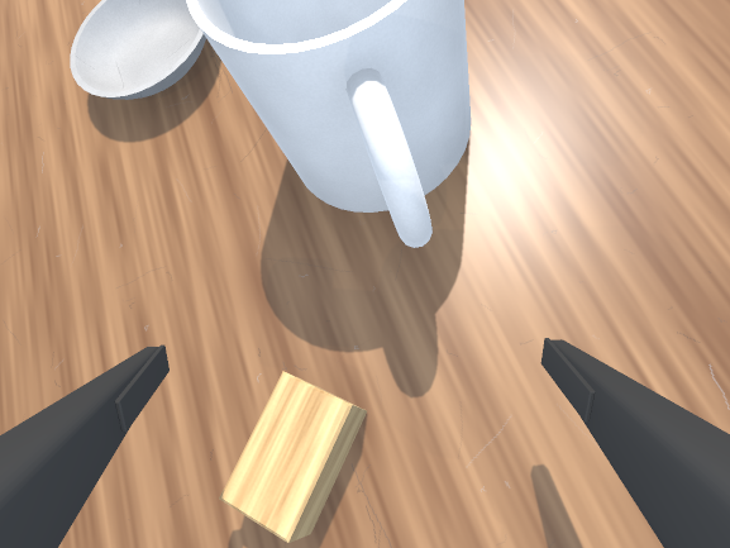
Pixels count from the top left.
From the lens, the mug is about 12.0 centimeters away.
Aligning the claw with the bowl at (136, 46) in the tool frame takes 11.2 centimeters to the left and 8.6 centimeters up.
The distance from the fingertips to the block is 4.7 centimeters.
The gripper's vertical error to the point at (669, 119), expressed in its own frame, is 5.2 centimeters up.
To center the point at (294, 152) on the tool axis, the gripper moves 2.0 centimeters to the left and 4.2 centimeters up.
